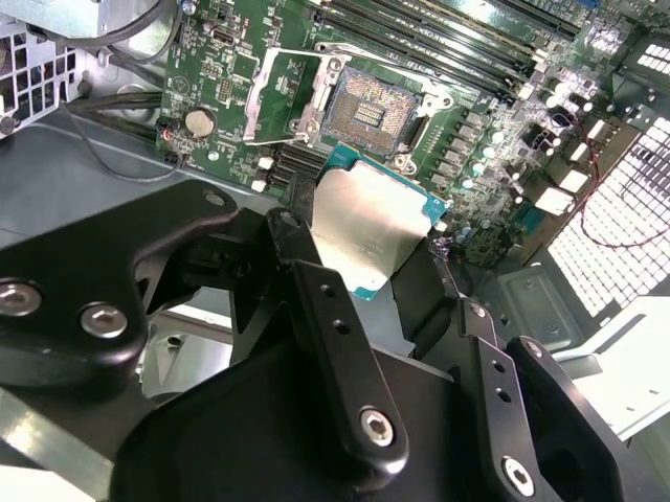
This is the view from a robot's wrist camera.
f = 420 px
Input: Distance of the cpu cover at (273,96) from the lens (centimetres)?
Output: 29 centimetres
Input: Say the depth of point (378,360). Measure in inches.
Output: 3 inches
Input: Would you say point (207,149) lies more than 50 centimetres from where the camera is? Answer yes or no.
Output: No
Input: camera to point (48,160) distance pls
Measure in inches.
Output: 11 inches
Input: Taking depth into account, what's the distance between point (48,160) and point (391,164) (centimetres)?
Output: 24 centimetres
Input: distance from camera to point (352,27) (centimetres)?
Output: 26 centimetres
